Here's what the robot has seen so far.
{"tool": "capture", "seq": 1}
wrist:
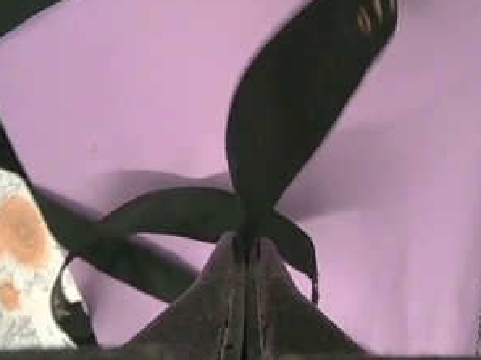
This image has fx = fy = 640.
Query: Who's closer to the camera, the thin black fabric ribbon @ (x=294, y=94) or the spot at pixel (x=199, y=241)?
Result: The thin black fabric ribbon @ (x=294, y=94)
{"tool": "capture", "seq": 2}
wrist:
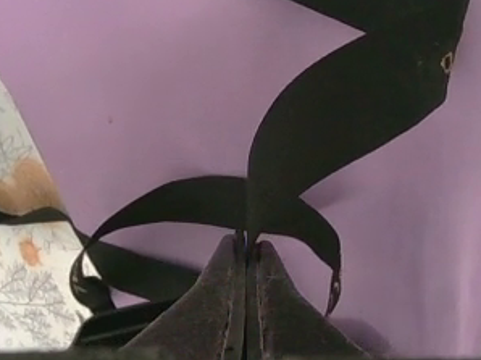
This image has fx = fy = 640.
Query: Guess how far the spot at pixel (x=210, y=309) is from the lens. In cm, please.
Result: 9.8 centimetres
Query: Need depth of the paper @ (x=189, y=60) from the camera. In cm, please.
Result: 25.1 centimetres
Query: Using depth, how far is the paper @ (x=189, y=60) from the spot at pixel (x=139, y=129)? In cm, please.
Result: 4.5 centimetres
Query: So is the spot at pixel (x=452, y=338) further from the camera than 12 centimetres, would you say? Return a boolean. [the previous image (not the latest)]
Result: True
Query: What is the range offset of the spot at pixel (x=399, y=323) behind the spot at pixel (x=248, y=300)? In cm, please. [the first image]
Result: 12.9 centimetres
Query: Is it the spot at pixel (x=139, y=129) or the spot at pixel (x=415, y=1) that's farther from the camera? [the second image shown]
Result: The spot at pixel (x=139, y=129)
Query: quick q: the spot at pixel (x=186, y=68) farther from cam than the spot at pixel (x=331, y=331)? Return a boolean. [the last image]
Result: True
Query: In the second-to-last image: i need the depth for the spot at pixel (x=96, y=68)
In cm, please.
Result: 27.2 centimetres
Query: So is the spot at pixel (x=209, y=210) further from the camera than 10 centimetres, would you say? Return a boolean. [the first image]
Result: True
